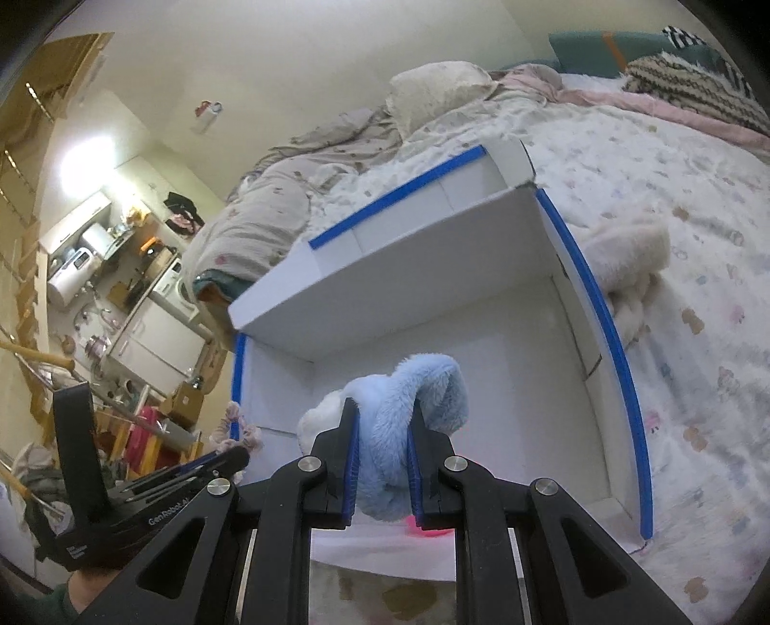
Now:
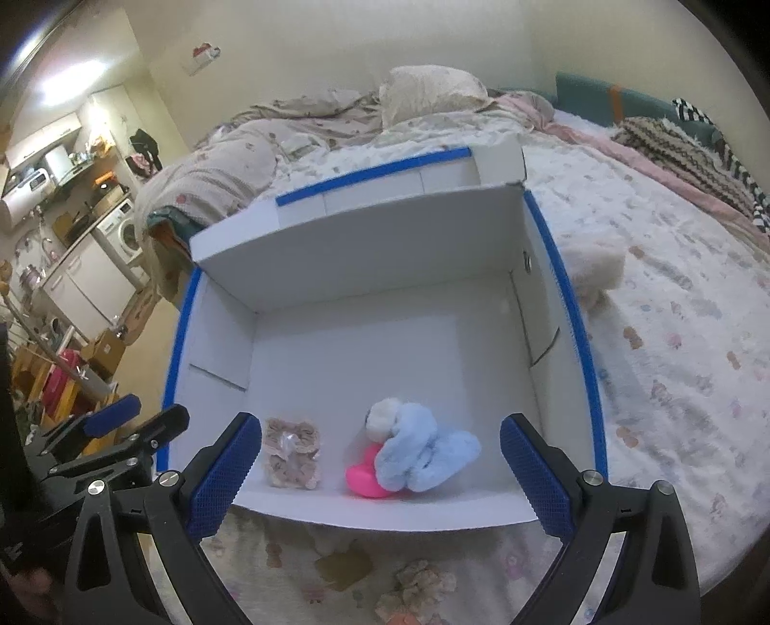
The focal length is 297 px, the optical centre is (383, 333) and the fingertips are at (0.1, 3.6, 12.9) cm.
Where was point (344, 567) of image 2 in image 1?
[408, 599]
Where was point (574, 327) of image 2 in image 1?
[607, 334]
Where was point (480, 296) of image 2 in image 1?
[523, 309]
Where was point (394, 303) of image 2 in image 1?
[440, 332]
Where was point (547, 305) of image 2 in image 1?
[584, 311]
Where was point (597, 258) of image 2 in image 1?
[637, 240]
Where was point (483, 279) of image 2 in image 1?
[526, 288]
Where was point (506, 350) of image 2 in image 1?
[558, 364]
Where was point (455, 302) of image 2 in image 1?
[501, 320]
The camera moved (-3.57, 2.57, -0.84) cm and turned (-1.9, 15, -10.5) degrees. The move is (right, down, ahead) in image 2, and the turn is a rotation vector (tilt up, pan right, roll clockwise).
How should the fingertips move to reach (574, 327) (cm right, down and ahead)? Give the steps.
In image 1: (607, 334)
Lens distortion: too large to triangulate
Depth ≈ 14.9 cm
Right of the camera ≈ 11.4 cm
Down from the camera ≈ -0.3 cm
From the fingertips = (right, down, depth) - fingertips = (11.4, -0.3, 14.9) - (0.1, 3.6, 12.9) = (11.3, -3.9, 2.0) cm
Between the fingers? no
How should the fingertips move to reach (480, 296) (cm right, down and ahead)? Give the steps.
In image 1: (523, 309)
Lens distortion: too large to triangulate
Depth ≈ 29.7 cm
Right of the camera ≈ 10.2 cm
Down from the camera ≈ -3.8 cm
From the fingertips = (right, down, depth) - fingertips = (10.2, -3.8, 29.7) - (0.1, 3.6, 12.9) = (10.1, -7.4, 16.8) cm
Between the fingers? no
